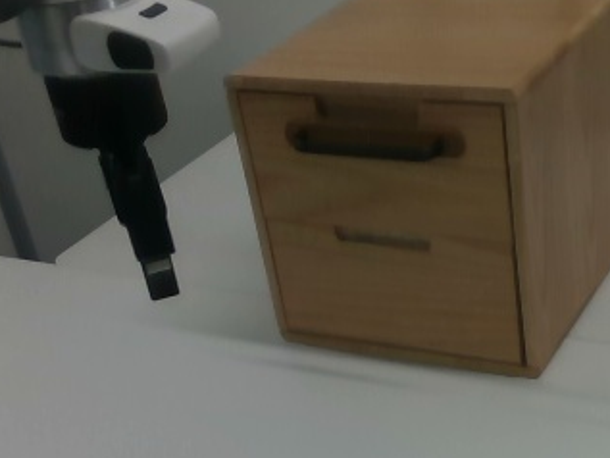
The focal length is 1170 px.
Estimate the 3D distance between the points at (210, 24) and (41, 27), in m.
0.11
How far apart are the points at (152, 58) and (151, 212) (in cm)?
10.6
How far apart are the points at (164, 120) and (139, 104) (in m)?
0.03
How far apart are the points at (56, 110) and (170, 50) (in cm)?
11.1
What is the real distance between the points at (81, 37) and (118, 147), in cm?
8.1
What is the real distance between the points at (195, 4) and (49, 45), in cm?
9.8
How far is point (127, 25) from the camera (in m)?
0.73
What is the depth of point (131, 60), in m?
0.74
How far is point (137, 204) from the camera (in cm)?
78.7
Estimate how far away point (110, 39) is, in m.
0.74
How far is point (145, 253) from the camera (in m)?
0.80
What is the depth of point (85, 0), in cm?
73.4
